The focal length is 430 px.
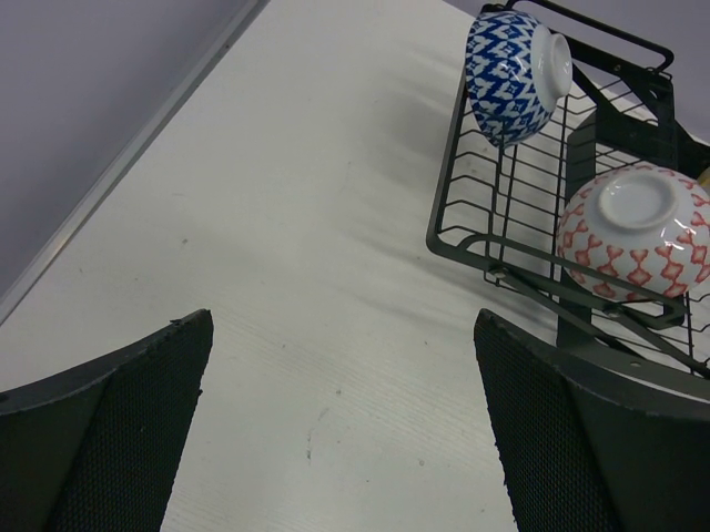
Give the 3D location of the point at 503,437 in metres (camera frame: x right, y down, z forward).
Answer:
(0.040, 0.047, 0.121)

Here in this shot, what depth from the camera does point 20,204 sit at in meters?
0.37

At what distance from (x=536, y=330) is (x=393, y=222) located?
18.2 centimetres

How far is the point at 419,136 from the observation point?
491 millimetres

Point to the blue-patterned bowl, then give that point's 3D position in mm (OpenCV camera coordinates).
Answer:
(505,72), at (110, -151, 329)

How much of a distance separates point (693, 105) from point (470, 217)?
0.39 meters

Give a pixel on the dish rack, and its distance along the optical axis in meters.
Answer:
(436, 242), 0.299 meters

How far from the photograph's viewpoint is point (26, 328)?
34.6 cm

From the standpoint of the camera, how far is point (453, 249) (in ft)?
0.98

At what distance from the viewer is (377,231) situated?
0.44 meters

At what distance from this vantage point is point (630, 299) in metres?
0.32

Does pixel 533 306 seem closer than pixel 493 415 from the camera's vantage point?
No

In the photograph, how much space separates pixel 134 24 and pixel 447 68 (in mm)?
349

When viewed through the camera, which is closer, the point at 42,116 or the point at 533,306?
the point at 42,116

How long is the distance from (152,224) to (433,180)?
11.31 inches

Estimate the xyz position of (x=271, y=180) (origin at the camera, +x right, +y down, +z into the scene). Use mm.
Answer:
(-91, -90, 435)

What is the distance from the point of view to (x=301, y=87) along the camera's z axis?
0.48 metres

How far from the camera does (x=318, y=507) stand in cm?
34.3

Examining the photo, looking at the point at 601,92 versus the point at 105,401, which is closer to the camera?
the point at 105,401
